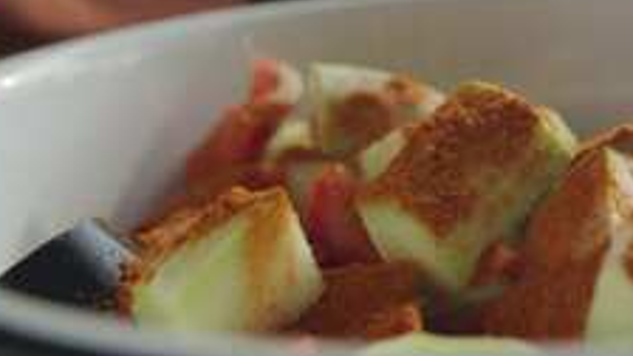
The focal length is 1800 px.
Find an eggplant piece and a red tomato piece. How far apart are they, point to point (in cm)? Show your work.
Eggplant piece: at (74, 267), depth ≈ 36.0 cm
Red tomato piece: at (235, 139), depth ≈ 43.5 cm
Gap in the image plane ≈ 2.5 cm
Depth gap = 43.5 - 36.0 = 7.5 cm
Straight-line distance = √(gap in the image plane² + depth gap²) = √(2.5² + 7.5²) = 7.9 cm
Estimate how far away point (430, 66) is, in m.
0.47
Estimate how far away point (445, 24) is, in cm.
46.9
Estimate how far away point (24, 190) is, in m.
0.38
